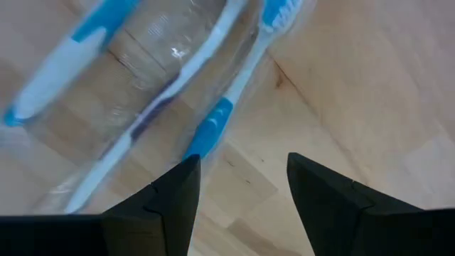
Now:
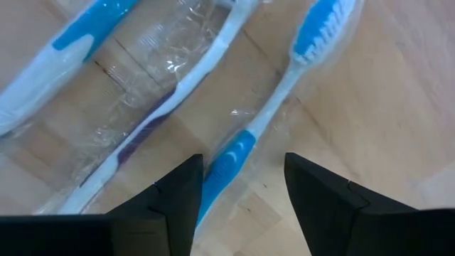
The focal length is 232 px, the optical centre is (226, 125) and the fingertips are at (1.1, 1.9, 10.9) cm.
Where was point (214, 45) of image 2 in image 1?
[212, 33]
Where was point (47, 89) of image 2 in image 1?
[68, 77]
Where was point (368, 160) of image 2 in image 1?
[357, 137]
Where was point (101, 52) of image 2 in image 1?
[113, 43]
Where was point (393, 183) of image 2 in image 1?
[380, 157]
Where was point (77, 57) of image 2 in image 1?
[93, 47]
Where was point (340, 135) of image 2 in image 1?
[330, 113]
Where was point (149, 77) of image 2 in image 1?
[156, 64]
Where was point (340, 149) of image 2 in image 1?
[331, 127]
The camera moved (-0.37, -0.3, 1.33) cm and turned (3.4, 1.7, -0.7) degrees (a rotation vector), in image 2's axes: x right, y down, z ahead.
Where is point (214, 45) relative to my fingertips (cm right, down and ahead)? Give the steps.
Match in image 1: (212, 33)
Lens distortion: small
With the camera's turn undone = (212, 33) rotated by (-3.4, -1.7, 0.7) degrees = (206, 48)
Disparity in x = 206 - 214 = -8 px, too small to triangulate
Estimated depth ≈ 9.5 cm
Right of the camera = (x - centre x) · depth / focal length = (214 - 226) · 9.5 / 232 = -0.5 cm
Down from the camera = (y - centre y) · depth / focal length = (45 - 125) · 9.5 / 232 = -3.3 cm
From the fingertips = (right, down, depth) - fingertips = (-0.5, -3.3, 9.5) - (1.1, 1.9, 10.9) = (-1.6, -5.2, -1.4) cm
Would closing now pinch that exact spot? no
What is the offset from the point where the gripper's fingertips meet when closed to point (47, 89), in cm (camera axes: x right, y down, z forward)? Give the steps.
Match in image 1: (68, 77)
Lens distortion: small, but there's too little parallax to triangulate reliably
Estimated depth ≈ 9.5 cm
Right of the camera ≈ -7.5 cm
Down from the camera ≈ -1.5 cm
From the fingertips = (right, down, depth) - fingertips = (-7.5, -1.5, 9.5) - (1.1, 1.9, 10.9) = (-8.6, -3.4, -1.4) cm
Would closing now pinch that exact spot? no
